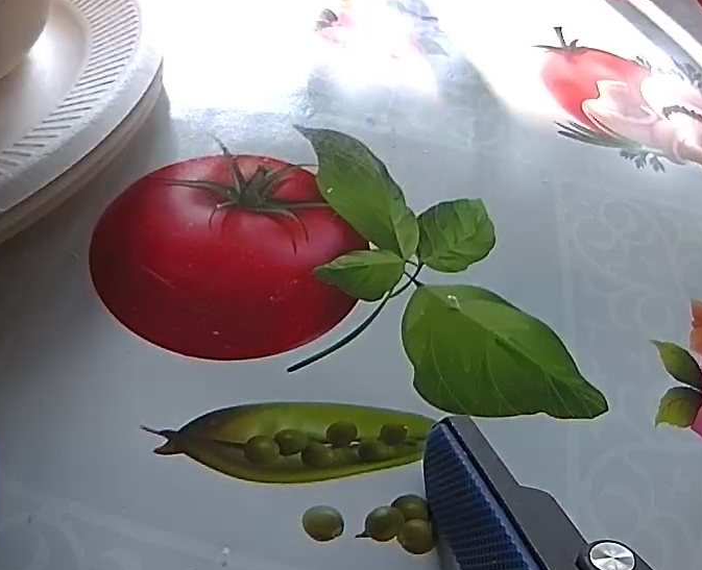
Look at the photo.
Prompt: which one is more distant the spot at pixel column 440, row 140 or the spot at pixel column 427, row 525
Response: the spot at pixel column 440, row 140

Prompt: in the picture how much farther away the spot at pixel column 438, row 131 is than the spot at pixel column 505, row 242
(in millimetres)
Response: 27 millimetres

Prompt: What depth does the camera see the spot at pixel column 162, row 510 at, in millimetres?
Response: 112 millimetres

Prompt: What depth does the camera see the spot at pixel column 26, row 345 at, in millimetres?
Response: 129 millimetres

